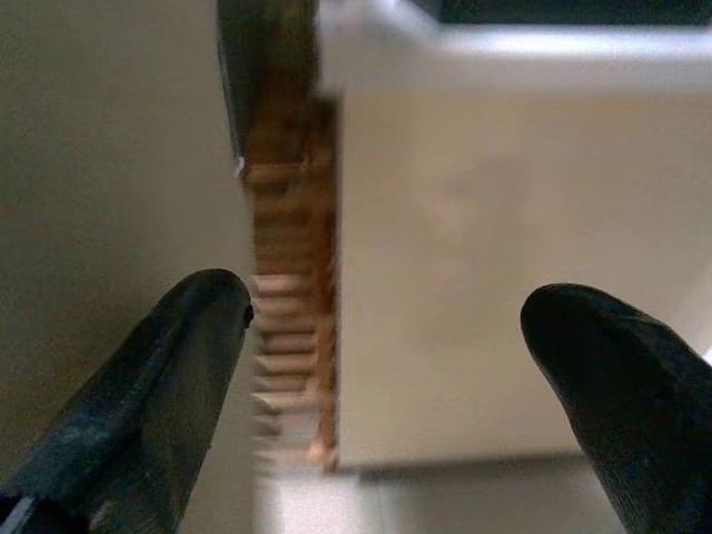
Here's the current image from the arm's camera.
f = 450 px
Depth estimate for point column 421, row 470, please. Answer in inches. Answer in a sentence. That's 31.4 in.
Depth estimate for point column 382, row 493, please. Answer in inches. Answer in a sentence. That's 33.3 in.
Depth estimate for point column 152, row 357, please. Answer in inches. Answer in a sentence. That's 2.6 in.
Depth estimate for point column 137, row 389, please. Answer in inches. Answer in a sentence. That's 2.4 in.
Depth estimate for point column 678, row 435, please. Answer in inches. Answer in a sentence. That's 2.4 in.
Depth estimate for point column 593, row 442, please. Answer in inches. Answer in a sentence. That's 3.1 in.
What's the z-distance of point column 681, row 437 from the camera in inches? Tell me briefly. 2.4 in, roughly.
